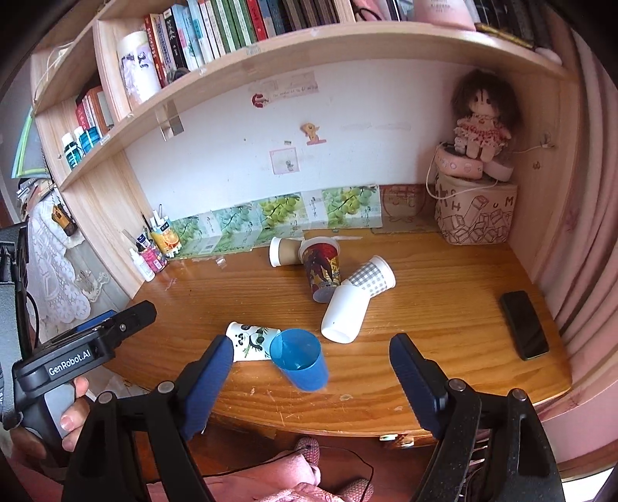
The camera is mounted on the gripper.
[request] Pretend the robot grabs the white cup located at column 346, row 311 and brings it to the doll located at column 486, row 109. Does the gripper carry it left or right in the frame?
[reply] right
[request] Which direction, right or left, gets the doll over to the blue cup located at column 297, row 354?
[reply] left
[request] Assuming the doll stays put, should the blue cup located at column 297, row 354 be carried down or up in the picture to reach it?
[reply] up
[request] To get to the white cup located at column 346, row 311, what vertical direction in the photo does the doll need to move in?
[reply] down
[request] Check this for me: is the white cup located at column 346, row 311 wider than 0.2 m? True or false?
[reply] false
